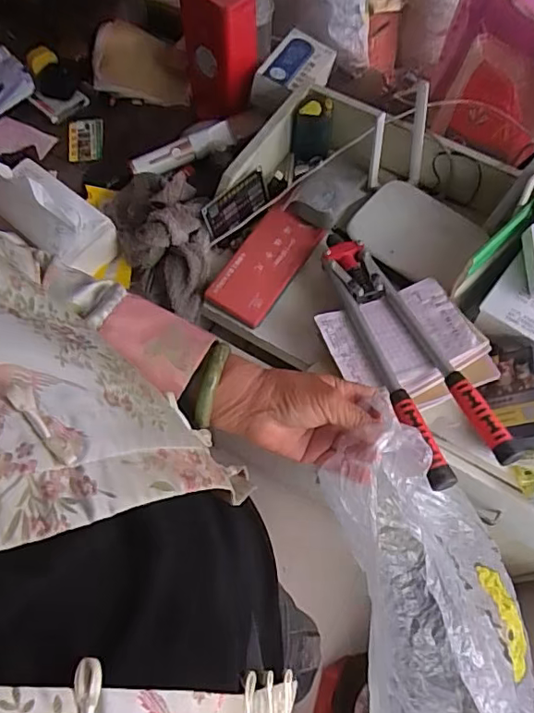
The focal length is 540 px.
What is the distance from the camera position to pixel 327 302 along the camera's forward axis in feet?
2.35

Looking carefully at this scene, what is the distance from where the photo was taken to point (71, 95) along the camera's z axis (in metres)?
0.95

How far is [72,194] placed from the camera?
767 millimetres

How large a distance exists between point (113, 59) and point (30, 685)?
97.6 centimetres

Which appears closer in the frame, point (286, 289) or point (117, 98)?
point (286, 289)

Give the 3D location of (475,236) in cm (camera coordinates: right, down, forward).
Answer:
(29.6, -16.8, 76.9)

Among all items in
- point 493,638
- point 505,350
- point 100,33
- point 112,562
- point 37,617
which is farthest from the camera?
point 100,33

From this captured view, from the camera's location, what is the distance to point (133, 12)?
3.143ft

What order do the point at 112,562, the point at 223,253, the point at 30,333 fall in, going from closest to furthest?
1. the point at 112,562
2. the point at 30,333
3. the point at 223,253

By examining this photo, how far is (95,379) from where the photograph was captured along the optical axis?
0.29 metres

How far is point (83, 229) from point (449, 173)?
21.08 inches

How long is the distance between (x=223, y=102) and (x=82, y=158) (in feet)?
0.82

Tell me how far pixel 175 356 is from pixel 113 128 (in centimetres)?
64.2

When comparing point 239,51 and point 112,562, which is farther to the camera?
point 239,51

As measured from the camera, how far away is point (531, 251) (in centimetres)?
67.7

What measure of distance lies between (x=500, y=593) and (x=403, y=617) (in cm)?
18.2

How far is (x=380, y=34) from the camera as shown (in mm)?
1783

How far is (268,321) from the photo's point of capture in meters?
0.75

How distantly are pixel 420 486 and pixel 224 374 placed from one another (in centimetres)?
26.9

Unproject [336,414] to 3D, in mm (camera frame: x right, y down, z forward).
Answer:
(56, 48, 428)

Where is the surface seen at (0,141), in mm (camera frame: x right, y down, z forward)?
(-434, -347, 915)

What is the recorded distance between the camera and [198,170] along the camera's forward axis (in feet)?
2.81
